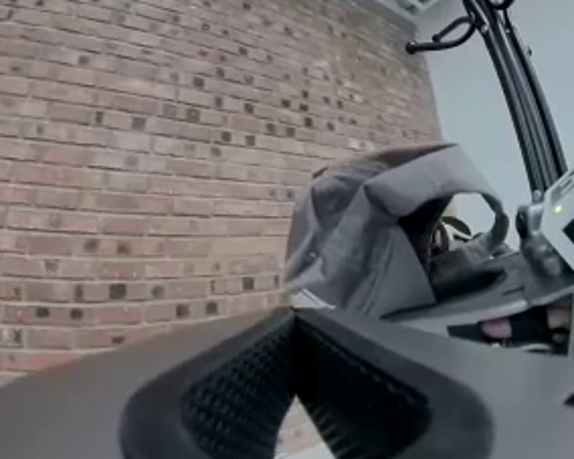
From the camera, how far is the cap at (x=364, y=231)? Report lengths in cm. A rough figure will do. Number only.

20

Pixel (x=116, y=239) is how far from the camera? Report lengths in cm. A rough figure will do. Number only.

76

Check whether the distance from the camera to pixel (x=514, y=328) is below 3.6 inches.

No

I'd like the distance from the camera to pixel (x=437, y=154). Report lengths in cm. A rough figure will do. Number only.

19

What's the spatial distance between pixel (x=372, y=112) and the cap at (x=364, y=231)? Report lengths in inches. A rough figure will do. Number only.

53

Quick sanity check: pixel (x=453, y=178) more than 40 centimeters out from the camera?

No

